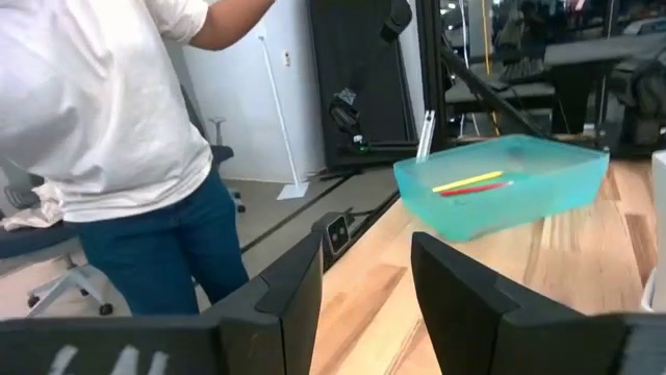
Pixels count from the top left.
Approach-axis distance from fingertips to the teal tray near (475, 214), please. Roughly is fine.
That'd be 0.29 meters.

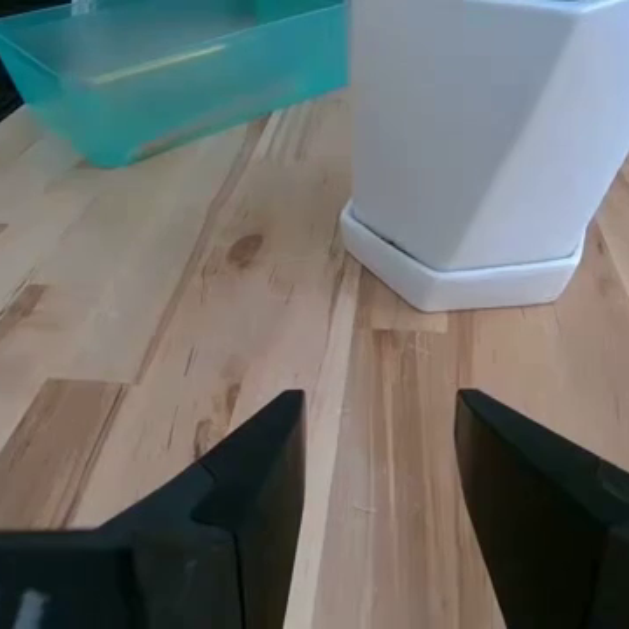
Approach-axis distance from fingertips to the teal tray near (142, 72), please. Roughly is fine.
That'd be 0.30 meters.

